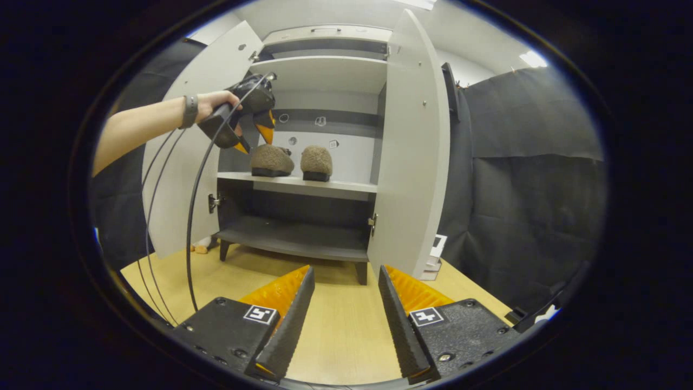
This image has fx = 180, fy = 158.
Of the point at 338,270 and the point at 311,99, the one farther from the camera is the point at 311,99.
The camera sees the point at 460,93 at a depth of 86.6 centimeters.
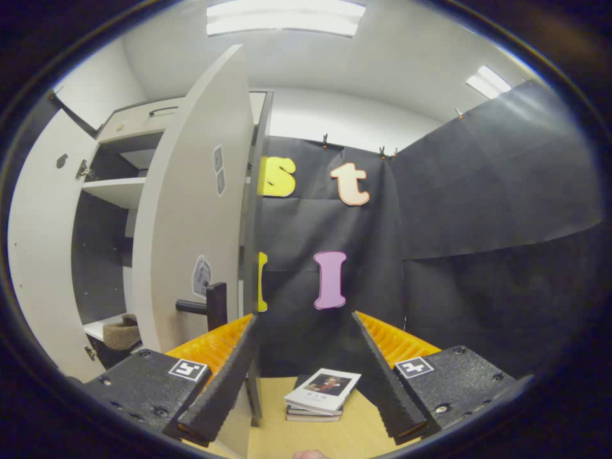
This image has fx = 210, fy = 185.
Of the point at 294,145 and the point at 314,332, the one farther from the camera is the point at 294,145.
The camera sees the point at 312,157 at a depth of 105.6 centimeters.
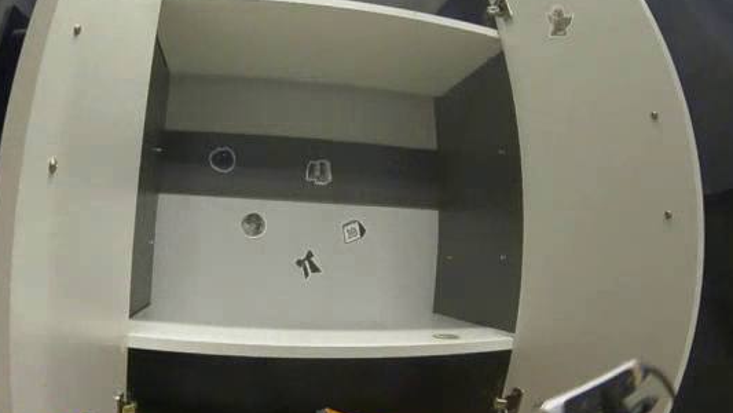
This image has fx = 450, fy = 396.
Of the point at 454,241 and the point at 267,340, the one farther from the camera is the point at 454,241.
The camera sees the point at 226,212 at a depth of 72.7 centimeters.
